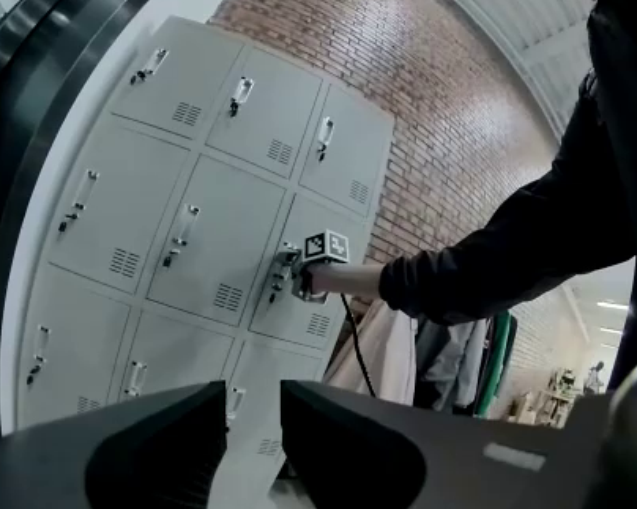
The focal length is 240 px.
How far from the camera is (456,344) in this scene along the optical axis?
110.5 centimetres

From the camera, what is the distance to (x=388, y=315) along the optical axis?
1.10 m

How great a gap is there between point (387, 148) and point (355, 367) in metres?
0.91

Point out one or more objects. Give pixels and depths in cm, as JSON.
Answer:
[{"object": "lockers", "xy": [191, 224], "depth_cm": 55.1}]

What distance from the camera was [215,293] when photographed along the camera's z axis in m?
0.58

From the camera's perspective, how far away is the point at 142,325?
19.00 inches

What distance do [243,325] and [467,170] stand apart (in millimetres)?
2124

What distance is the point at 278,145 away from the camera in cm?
66.9

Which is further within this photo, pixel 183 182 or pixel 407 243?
pixel 407 243

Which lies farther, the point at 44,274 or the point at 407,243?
the point at 407,243

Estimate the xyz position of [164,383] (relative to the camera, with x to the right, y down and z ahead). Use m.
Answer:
(-0.402, 0.358, 0.502)

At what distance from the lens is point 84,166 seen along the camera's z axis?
41.1 centimetres

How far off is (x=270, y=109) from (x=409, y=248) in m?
1.16

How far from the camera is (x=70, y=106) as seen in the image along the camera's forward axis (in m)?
0.32

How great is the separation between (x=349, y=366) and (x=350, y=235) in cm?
62.1

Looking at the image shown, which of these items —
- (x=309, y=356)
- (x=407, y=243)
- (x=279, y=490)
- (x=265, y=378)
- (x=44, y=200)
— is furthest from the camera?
(x=407, y=243)

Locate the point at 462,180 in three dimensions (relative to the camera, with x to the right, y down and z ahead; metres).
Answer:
(1.166, -0.585, 1.840)

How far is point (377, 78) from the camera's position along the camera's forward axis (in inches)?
57.97
